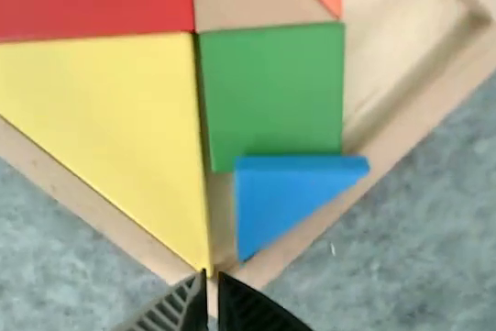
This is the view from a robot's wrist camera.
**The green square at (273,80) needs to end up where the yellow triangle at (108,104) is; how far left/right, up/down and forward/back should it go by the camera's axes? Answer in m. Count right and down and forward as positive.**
(-0.044, 0.005, 0.004)

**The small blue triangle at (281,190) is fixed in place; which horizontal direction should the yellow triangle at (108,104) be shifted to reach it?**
right

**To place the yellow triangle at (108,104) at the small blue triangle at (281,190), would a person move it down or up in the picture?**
down

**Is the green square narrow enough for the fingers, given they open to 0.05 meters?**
yep

